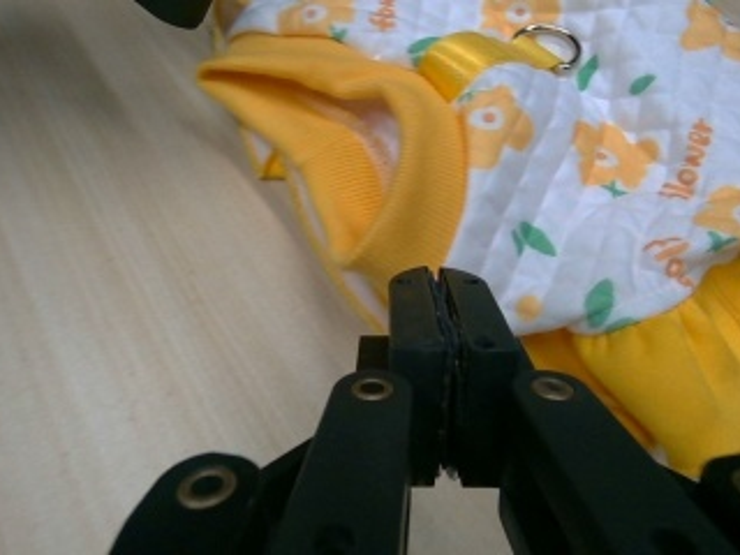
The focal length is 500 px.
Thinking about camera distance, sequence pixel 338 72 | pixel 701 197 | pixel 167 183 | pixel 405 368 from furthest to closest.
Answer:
pixel 167 183 → pixel 338 72 → pixel 701 197 → pixel 405 368

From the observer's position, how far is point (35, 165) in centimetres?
19.3

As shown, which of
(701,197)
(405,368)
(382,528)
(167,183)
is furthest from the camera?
(167,183)

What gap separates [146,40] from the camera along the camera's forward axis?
225mm

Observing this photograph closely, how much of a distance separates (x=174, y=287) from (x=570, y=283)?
12.1cm

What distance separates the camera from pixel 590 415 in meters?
0.062

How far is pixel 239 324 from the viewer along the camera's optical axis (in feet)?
0.519

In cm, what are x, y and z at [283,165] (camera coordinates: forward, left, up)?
(17.7, 3.0, 3.9)

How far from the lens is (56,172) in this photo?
0.191m

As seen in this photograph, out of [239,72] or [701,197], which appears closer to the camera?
[701,197]

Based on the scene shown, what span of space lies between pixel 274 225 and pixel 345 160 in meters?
0.037

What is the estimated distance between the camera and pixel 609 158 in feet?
0.507

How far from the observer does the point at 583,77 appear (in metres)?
0.170

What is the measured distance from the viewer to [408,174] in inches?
5.32

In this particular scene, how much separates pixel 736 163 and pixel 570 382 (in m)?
0.116

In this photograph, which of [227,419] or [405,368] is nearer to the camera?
[405,368]

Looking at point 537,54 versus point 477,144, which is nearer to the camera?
point 477,144

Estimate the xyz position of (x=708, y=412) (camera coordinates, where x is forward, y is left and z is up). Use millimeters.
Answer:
(114, -80, -32)

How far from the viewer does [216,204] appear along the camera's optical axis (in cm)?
18.1

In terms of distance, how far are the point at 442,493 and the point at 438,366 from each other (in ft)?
0.246

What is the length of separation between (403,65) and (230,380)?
0.113 m

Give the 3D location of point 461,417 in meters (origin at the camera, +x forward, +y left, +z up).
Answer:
(0.074, -0.014, -0.021)
